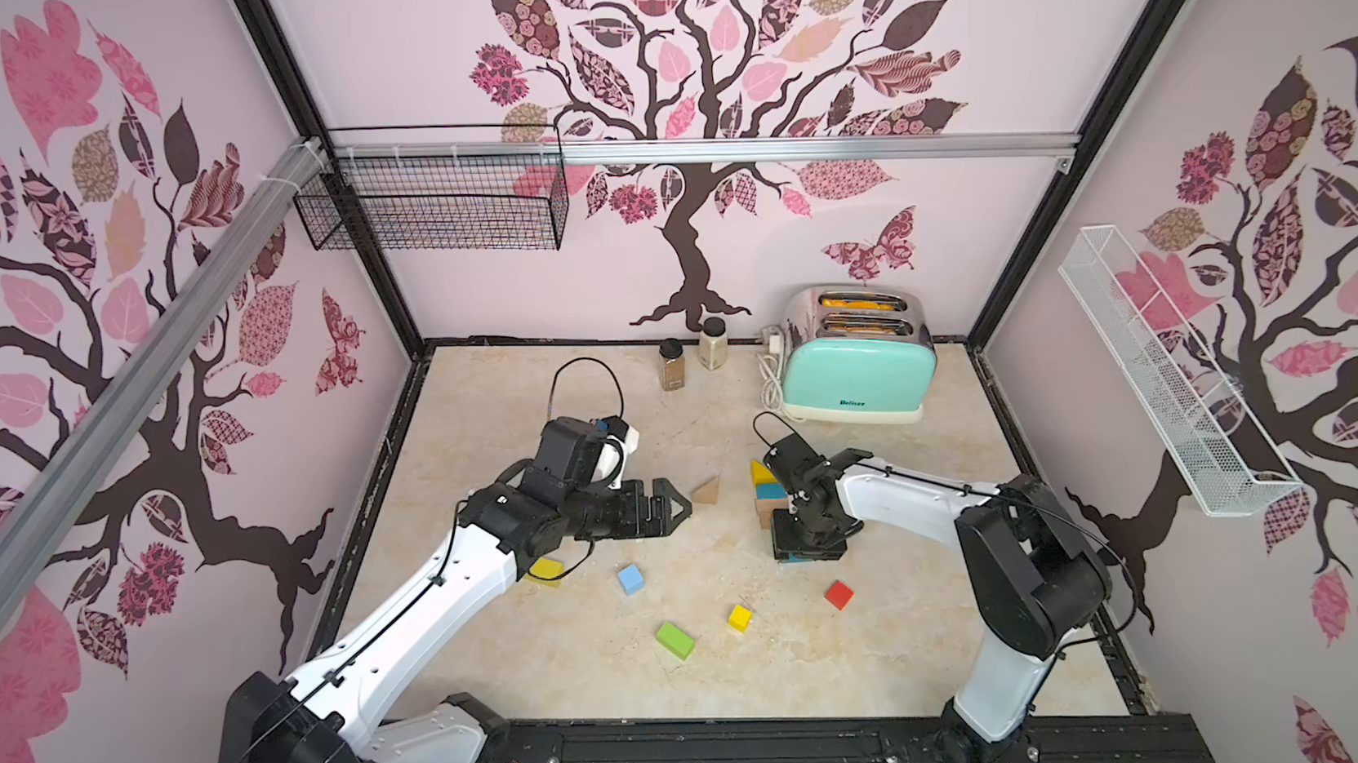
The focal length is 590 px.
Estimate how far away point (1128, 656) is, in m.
0.888
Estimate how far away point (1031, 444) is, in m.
1.125
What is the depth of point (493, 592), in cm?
52.2
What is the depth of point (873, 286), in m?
1.181
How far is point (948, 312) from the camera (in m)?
1.240
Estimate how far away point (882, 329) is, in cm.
102.1
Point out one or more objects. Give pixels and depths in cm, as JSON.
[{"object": "red cube block", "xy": [838, 593], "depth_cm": 89.2}, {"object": "pale spice jar", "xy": [713, 343], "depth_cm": 113.6}, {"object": "small yellow cube block", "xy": [741, 618], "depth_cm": 85.9}, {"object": "white toaster power cord", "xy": [773, 339], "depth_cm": 109.2}, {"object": "mint green toaster", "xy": [854, 355], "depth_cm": 99.2}, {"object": "white wire shelf", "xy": [1195, 419], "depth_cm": 77.0}]
